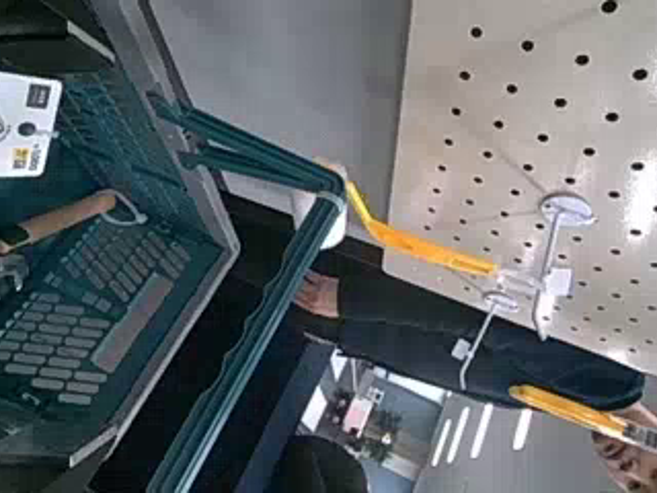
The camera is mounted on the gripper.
**Question:** The point at (348, 42) from the point at (251, 457), distance? Give it in cm.
**Answer:** 135.0 cm

**Question:** For this image, determine the depth of the point at (56, 111). Give it in cm.
**Answer:** 33.0 cm

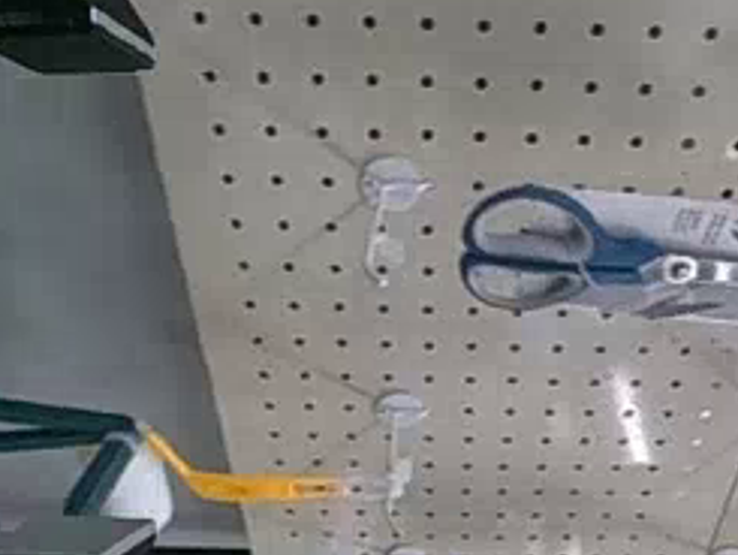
**Question:** The point at (703, 550) from the point at (308, 514), distance? Give it in cm.
**Answer:** 33.9 cm

**Question:** For this image, determine the depth of the point at (185, 333). Give it in cm.
**Answer:** 50.7 cm

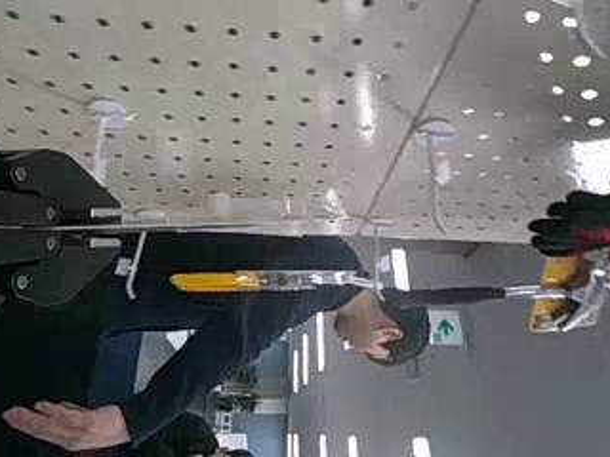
**Question:** The point at (391, 166) from the point at (481, 147), distance? Give it in cm.
**Answer:** 8.4 cm

**Question:** For this image, determine the depth of the point at (244, 73). Give it in cm.
**Answer:** 31.3 cm

